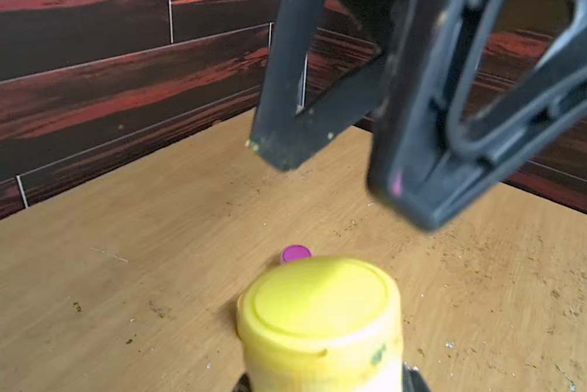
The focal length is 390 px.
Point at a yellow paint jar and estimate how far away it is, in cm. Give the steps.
Pixel: (318, 309)
Edges: (251, 384), (401, 376)
Apparent span = √((401 − 251)² + (384 − 376)²) = 150 px
Real span ≈ 2.9 cm
Depth = focal length × real span / apparent span = 390 × 2.9 / 150 = 7.5 cm
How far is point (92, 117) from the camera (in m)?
0.510
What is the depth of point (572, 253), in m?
0.512
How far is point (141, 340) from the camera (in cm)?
35.0
